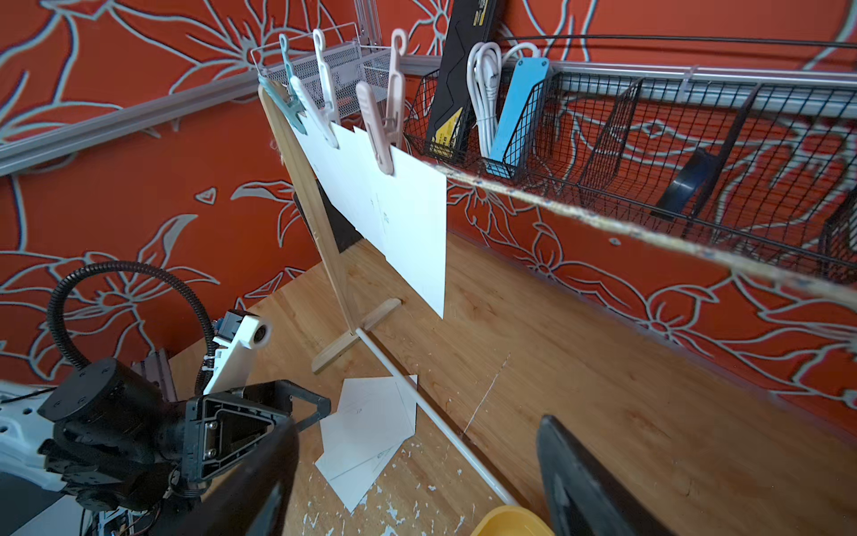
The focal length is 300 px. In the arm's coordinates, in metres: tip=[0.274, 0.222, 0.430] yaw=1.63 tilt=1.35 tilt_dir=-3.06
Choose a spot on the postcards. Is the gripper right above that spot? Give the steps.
Postcards: at (393, 218)
Where the gripper would land: below the image
Error right in the image: about -0.028 m
Error up in the image: about 0.177 m
Image right, in the arm's axes = (cos(yaw), sin(yaw)) = (cos(1.63), sin(1.63)) = (-0.059, 0.998)
Image up, in the arm's axes = (-sin(yaw), cos(yaw)) = (-0.998, -0.059)
Move = error right * image right + error up * image up = -0.028 * (-0.059, 0.998) + 0.177 * (-0.998, -0.059) = (-0.175, -0.038) m
New position = tip + move = (0.274, 0.222) + (-0.175, -0.038) = (0.099, 0.184) m
Distance to move = sqrt((-0.175)^2 + (-0.038)^2) = 0.179 m
Lined up (within 0.02 m)? 0.179 >= 0.02, so no
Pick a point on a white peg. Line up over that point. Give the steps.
White peg: at (327, 99)
Where the gripper would land: below the image
Error right in the image: about -0.072 m
Error up in the image: about 0.231 m
Image right, in the arm's axes = (cos(yaw), sin(yaw)) = (cos(1.63), sin(1.63)) = (-0.059, 0.998)
Image up, in the arm's axes = (-sin(yaw), cos(yaw)) = (-0.998, -0.059)
Move = error right * image right + error up * image up = -0.072 * (-0.059, 0.998) + 0.231 * (-0.998, -0.059) = (-0.226, -0.085) m
New position = tip + move = (0.274, 0.222) + (-0.226, -0.085) = (0.048, 0.137) m
Distance to move = sqrt((-0.226)^2 + (-0.085)^2) = 0.241 m
Lined up before moving (within 0.02 m)? 0.241 >= 0.02, so no
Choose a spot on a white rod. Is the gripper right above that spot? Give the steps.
White rod: at (446, 431)
Where the gripper would land: below the image
Error right in the image: about -0.006 m
Error up in the image: about 0.163 m
Image right, in the arm's axes = (cos(yaw), sin(yaw)) = (cos(1.63), sin(1.63)) = (-0.059, 0.998)
Image up, in the arm's axes = (-sin(yaw), cos(yaw)) = (-0.998, -0.059)
Move = error right * image right + error up * image up = -0.006 * (-0.059, 0.998) + 0.163 * (-0.998, -0.059) = (-0.162, -0.016) m
New position = tip + move = (0.274, 0.222) + (-0.162, -0.016) = (0.112, 0.206) m
Distance to move = sqrt((-0.162)^2 + (-0.016)^2) = 0.163 m
Lined up (within 0.02 m)? 0.163 >= 0.02, so no
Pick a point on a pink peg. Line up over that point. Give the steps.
Pink peg: at (374, 125)
Where the gripper would land: below the image
Error right in the image: about -0.025 m
Error up in the image: about 0.158 m
Image right, in the arm's axes = (cos(yaw), sin(yaw)) = (cos(1.63), sin(1.63)) = (-0.059, 0.998)
Image up, in the arm's axes = (-sin(yaw), cos(yaw)) = (-0.998, -0.059)
Move = error right * image right + error up * image up = -0.025 * (-0.059, 0.998) + 0.158 * (-0.998, -0.059) = (-0.156, -0.034) m
New position = tip + move = (0.274, 0.222) + (-0.156, -0.034) = (0.118, 0.188) m
Distance to move = sqrt((-0.156)^2 + (-0.034)^2) = 0.160 m
Lined up before moving (within 0.02 m)? 0.160 >= 0.02, so no
